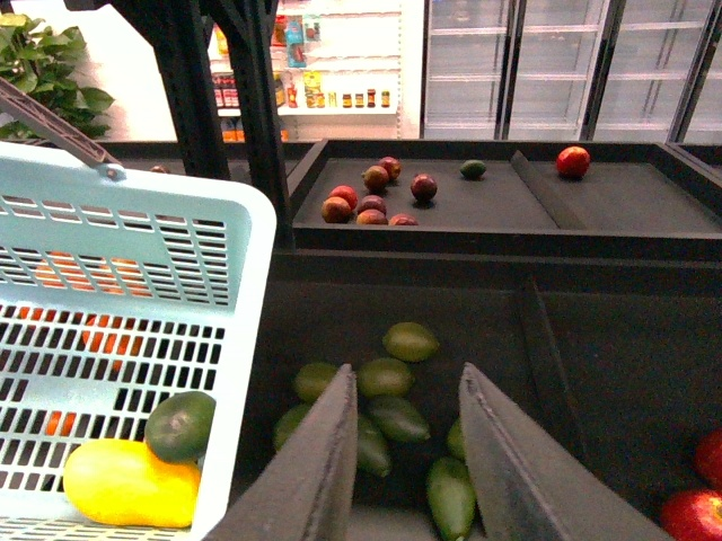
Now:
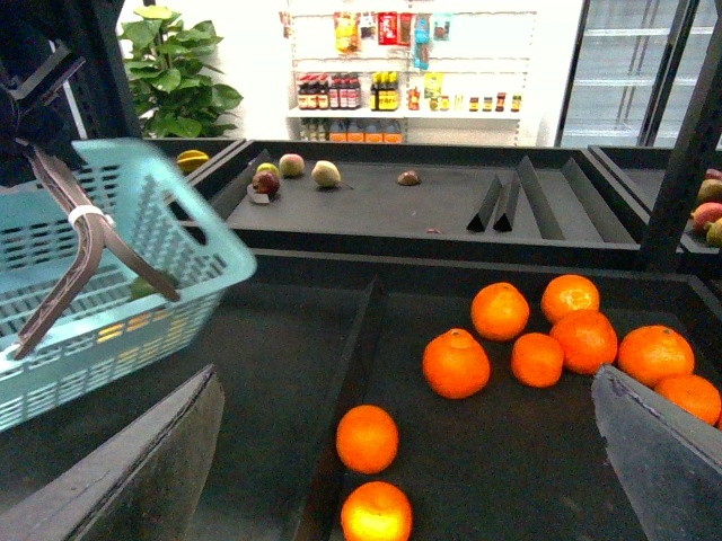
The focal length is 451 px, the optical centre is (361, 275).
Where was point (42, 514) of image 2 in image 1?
on the gripper
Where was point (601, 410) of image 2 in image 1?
on the gripper
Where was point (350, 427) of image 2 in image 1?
hidden
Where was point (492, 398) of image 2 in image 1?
hidden
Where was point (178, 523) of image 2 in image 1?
on the gripper
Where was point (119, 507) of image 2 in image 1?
on the gripper
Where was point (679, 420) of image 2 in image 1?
on the gripper
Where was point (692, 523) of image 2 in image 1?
on the gripper
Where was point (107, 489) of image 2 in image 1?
on the gripper
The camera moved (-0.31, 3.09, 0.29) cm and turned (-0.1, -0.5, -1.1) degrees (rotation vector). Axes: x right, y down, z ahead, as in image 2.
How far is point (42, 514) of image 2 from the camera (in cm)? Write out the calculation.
In image 1: it moves with the camera, so can't triangulate
Depth ≈ 6.0 cm
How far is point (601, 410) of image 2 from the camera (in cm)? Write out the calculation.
In image 1: it moves with the camera, so can't triangulate
Depth ≈ 9.7 cm
